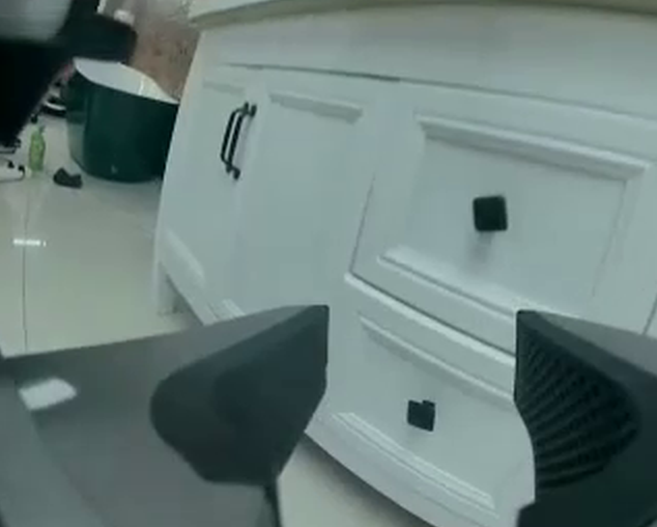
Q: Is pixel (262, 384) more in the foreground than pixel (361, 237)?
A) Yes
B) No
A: A
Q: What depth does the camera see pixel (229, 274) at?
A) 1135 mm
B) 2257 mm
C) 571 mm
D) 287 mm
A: C
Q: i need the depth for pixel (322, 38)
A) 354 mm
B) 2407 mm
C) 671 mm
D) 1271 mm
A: A
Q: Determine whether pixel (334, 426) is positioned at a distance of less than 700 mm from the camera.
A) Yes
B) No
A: A
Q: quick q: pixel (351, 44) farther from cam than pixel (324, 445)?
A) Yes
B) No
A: B
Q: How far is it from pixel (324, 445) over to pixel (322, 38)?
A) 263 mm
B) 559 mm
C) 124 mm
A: B
